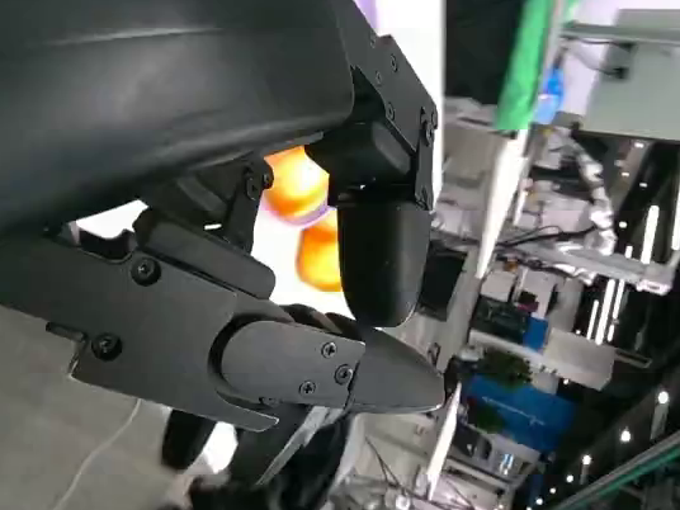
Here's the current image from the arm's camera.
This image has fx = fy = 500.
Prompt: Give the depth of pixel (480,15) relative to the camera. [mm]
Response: 865 millimeters.

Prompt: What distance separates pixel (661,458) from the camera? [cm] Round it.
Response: 343 centimeters.

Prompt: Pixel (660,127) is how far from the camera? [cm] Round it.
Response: 124 centimeters.

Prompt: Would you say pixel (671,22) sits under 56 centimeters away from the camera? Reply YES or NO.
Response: NO.

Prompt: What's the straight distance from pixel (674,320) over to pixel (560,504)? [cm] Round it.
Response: 195 centimeters.

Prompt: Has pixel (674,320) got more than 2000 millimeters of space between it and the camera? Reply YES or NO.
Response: YES.

